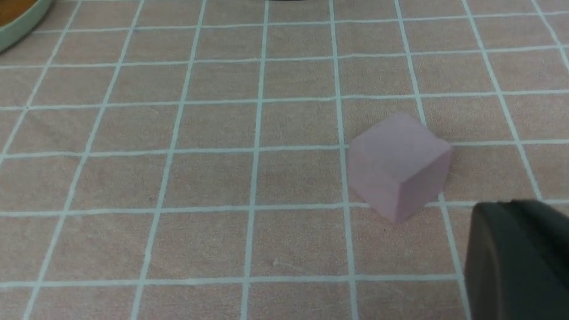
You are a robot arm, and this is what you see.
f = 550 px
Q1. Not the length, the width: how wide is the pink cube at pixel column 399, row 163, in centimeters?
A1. 5.0

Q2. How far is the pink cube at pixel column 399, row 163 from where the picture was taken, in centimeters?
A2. 25.1

